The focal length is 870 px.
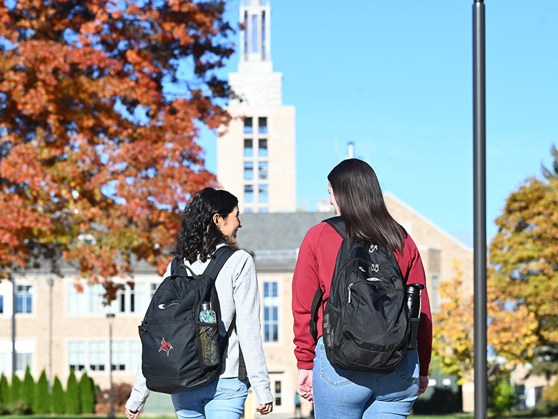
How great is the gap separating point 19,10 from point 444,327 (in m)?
19.3

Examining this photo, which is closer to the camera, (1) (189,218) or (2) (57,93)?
(1) (189,218)

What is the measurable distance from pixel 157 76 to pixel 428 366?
1038 cm

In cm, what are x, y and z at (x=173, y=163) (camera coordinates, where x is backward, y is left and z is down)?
(-1263, 152, -67)

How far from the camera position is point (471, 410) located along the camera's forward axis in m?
45.0

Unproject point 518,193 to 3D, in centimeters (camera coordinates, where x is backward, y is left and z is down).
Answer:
(-3374, -924, -62)

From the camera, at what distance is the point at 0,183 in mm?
13028

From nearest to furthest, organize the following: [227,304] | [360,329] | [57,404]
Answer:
[360,329] < [227,304] < [57,404]

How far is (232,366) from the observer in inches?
168

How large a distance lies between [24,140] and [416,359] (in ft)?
34.2

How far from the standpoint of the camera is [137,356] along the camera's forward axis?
4523 cm

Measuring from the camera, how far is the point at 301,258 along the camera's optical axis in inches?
155

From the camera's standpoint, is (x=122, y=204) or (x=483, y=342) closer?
(x=483, y=342)

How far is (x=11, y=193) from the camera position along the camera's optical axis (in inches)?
483

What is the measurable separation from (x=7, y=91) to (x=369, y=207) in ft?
32.4

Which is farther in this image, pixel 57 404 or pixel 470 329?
pixel 57 404

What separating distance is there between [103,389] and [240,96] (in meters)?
32.4

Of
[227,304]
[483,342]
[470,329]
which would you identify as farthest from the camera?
[470,329]

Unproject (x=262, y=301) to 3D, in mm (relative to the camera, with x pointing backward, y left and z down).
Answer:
(-46623, 873, 4907)

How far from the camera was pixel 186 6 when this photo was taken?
1297cm

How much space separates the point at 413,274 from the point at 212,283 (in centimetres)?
99

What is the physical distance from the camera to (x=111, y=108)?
12.9 meters

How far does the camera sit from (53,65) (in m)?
11.9
